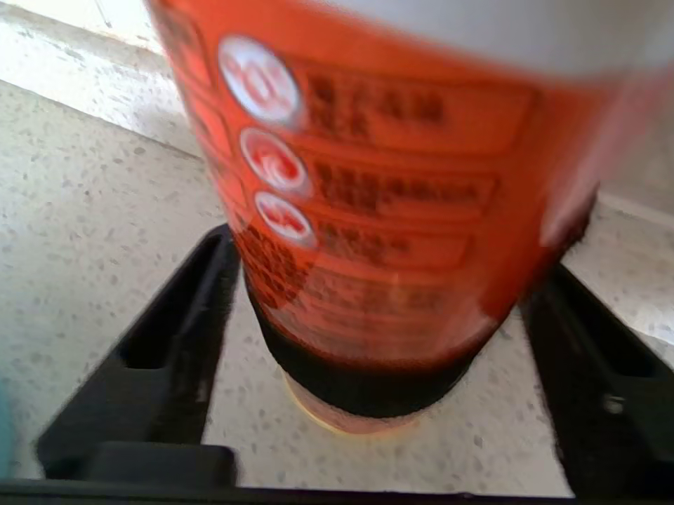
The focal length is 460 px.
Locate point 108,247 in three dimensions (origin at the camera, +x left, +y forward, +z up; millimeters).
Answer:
(100, 197, 2)

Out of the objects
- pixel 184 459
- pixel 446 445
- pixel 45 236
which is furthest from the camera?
pixel 45 236

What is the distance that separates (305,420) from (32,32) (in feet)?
0.690

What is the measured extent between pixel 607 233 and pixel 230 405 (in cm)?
14.0

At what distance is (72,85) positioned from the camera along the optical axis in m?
0.224

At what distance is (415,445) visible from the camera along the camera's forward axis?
0.510 ft

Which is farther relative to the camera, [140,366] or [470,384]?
[470,384]

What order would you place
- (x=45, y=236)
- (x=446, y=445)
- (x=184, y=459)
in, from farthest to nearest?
1. (x=45, y=236)
2. (x=446, y=445)
3. (x=184, y=459)

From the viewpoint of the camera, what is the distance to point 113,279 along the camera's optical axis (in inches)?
7.45

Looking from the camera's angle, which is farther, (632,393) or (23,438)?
(23,438)

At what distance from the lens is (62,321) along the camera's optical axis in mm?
179

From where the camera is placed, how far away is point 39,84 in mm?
237

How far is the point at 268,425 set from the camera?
159mm

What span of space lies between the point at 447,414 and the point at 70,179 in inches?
7.81

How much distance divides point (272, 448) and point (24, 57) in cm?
22.1

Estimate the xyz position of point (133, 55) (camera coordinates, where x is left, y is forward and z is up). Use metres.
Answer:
(0.088, 0.195, 0.085)

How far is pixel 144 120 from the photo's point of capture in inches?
8.56

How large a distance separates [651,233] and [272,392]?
0.450 feet

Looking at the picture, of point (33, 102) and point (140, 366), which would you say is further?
point (33, 102)

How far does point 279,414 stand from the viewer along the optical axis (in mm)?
161

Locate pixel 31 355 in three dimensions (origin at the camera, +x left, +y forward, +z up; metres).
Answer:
(0.117, 0.172, -0.039)

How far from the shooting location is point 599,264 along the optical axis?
0.514ft
